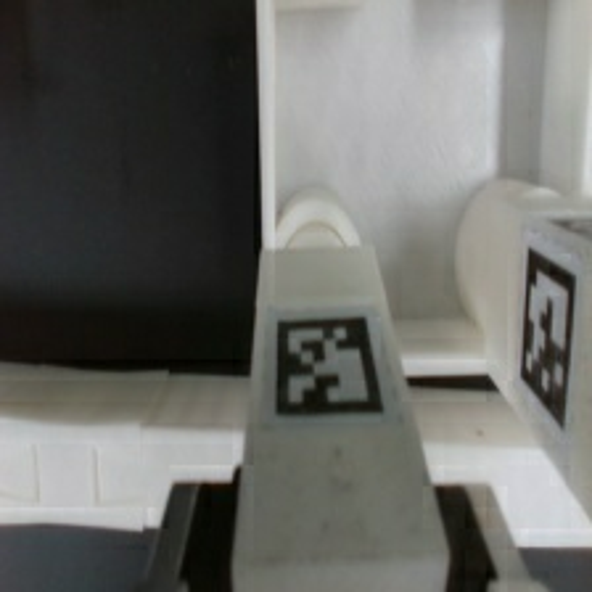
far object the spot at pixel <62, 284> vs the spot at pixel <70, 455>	spot at pixel <62, 284>
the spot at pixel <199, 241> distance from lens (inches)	6
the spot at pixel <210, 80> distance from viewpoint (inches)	6
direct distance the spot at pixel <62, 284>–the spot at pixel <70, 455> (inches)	2
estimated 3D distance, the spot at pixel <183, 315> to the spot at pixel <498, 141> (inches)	5
